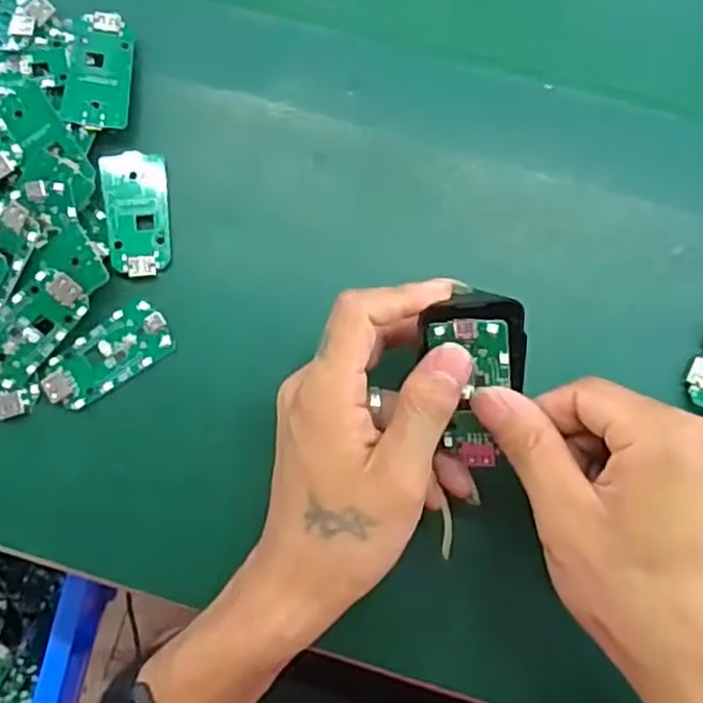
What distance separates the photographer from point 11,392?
0.337 metres

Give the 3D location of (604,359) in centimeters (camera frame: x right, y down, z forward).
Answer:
(12.4, 0.3, 35.0)

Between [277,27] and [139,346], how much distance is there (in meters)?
0.186

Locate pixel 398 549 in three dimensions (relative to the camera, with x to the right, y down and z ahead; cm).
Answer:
(1.8, 7.5, 28.1)

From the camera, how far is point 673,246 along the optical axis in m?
0.351

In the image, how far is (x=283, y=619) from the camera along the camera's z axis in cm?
28.0

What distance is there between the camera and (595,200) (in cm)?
35.3

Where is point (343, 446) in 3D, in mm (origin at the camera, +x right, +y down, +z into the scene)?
(-3, 35, 271)

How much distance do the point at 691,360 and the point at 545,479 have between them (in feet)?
0.407

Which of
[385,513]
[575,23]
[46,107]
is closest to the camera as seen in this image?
[385,513]

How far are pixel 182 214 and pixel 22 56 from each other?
0.116 meters

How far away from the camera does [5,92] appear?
0.330 meters

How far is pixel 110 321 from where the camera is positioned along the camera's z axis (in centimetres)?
34.3

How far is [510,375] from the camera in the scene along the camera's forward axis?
0.292m

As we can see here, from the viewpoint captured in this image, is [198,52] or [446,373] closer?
[446,373]

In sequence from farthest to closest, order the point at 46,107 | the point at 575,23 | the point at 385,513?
1. the point at 575,23
2. the point at 46,107
3. the point at 385,513

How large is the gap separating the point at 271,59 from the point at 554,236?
175 millimetres

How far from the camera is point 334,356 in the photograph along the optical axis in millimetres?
268

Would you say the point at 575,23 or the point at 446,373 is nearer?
the point at 446,373

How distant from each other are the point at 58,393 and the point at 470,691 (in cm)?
23.7

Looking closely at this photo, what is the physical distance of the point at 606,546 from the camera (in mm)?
250

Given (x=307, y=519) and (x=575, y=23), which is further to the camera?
(x=575, y=23)

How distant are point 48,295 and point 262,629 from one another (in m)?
0.178
